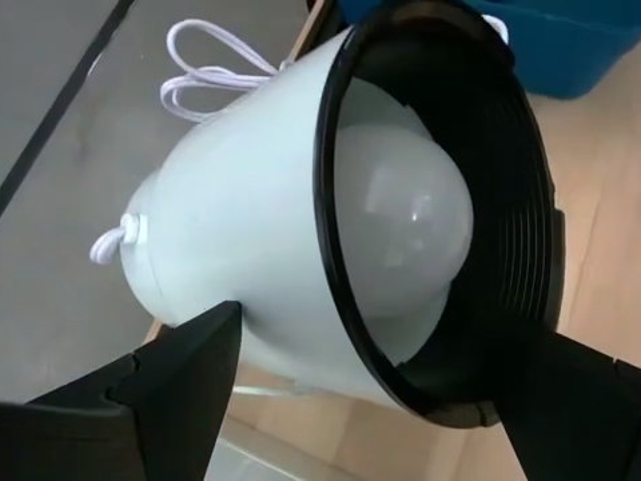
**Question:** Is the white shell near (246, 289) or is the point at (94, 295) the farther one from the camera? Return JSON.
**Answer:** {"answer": "point at (94, 295)"}

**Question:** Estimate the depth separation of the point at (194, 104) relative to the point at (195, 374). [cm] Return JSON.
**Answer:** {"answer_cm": 136.2}

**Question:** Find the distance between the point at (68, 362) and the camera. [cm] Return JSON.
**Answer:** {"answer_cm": 119.7}

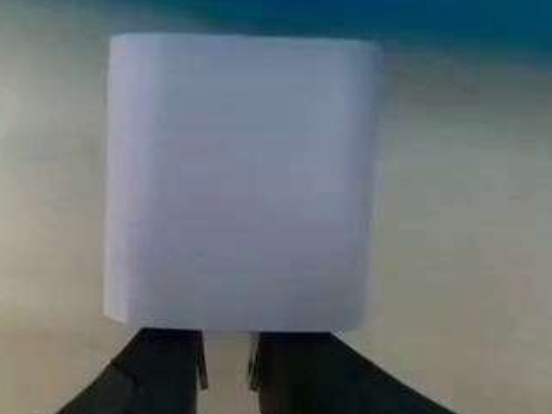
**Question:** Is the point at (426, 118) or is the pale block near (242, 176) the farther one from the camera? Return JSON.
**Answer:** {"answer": "point at (426, 118)"}

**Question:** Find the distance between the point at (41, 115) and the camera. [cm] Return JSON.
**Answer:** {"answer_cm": 10.5}

